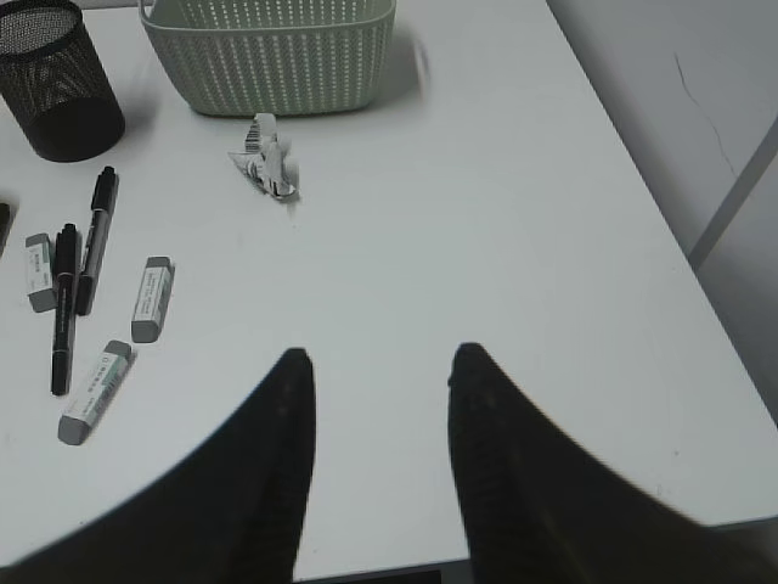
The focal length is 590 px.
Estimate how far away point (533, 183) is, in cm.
46.0
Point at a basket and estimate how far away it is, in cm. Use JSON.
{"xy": [238, 57], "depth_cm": 45.1}
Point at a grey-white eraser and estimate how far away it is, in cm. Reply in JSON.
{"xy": [152, 301], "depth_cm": 38.2}
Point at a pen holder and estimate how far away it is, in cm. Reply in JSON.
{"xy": [57, 94], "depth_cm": 43.4}
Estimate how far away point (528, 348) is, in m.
0.372
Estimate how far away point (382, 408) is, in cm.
34.8
